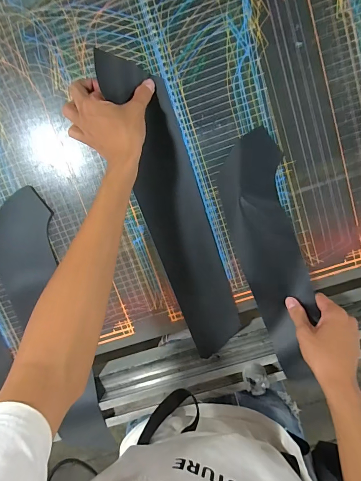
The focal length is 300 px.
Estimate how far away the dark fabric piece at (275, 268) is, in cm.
46.0
